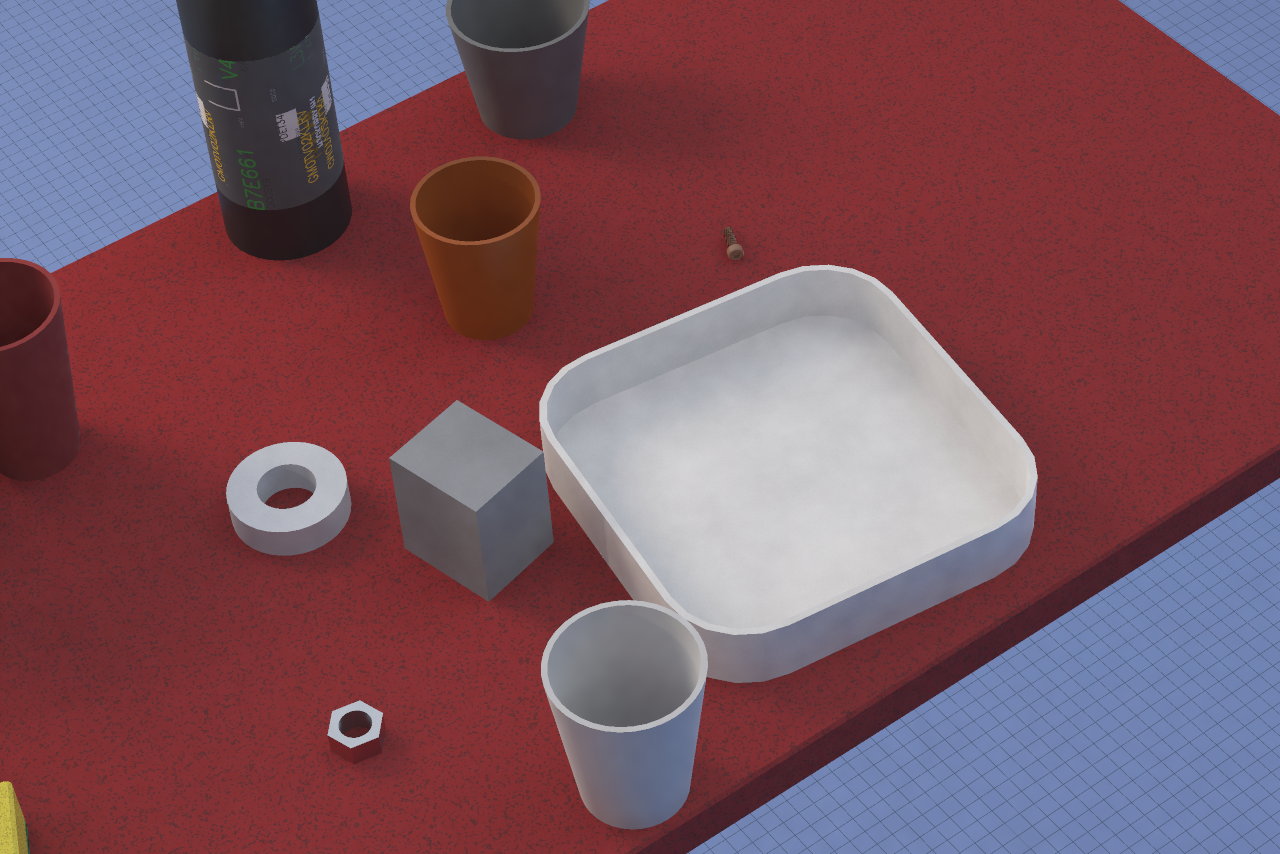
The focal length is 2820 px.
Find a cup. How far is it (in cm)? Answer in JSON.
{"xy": [483, 270], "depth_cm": 154.5}
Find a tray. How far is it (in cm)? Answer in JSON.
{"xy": [788, 468], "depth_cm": 151.3}
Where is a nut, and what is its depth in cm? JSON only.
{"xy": [354, 720], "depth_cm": 140.9}
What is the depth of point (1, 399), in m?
1.482
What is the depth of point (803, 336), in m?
1.580
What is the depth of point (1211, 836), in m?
2.449
